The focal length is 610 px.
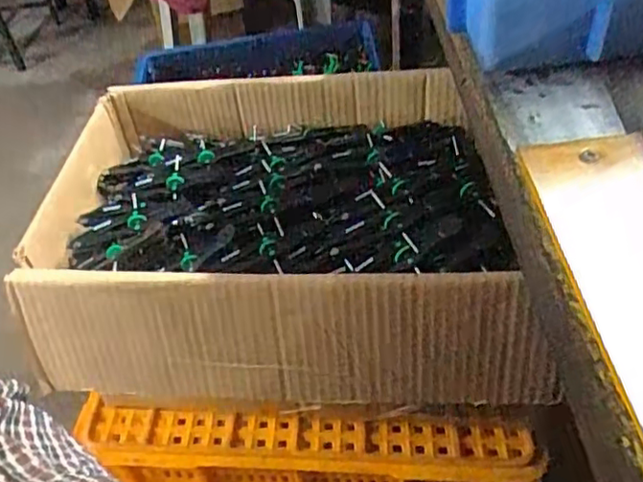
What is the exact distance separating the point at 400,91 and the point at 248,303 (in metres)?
0.302

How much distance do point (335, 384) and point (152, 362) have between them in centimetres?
15.7

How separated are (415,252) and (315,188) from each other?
0.117 m

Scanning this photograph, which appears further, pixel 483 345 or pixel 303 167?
pixel 303 167

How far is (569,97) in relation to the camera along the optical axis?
0.340 meters

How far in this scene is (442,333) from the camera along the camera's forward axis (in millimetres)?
466

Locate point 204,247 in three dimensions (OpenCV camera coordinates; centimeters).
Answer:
(-10.3, 0.6, 53.1)

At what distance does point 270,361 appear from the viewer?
1.631 feet

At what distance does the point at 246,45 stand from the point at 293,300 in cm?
108.1

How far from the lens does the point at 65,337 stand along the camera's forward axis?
1.688 ft

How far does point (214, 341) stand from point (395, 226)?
174mm

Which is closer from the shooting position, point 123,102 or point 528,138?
point 528,138

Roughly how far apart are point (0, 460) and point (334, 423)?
0.431 meters

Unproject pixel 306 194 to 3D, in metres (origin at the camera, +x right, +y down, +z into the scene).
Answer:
(-0.014, -0.042, 0.555)

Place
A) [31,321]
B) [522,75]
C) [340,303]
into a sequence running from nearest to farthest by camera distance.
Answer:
[522,75] < [340,303] < [31,321]

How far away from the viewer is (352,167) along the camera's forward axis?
1.908ft

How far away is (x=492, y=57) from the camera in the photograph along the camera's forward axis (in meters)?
0.347

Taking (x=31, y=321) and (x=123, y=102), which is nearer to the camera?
(x=31, y=321)

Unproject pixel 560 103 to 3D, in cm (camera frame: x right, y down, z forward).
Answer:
(12.6, -7.3, 33.7)

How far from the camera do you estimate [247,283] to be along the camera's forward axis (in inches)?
18.16

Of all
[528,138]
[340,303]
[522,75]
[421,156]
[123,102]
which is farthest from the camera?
[123,102]

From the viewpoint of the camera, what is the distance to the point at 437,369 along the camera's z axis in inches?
19.05

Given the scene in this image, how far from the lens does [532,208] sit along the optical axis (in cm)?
28.6
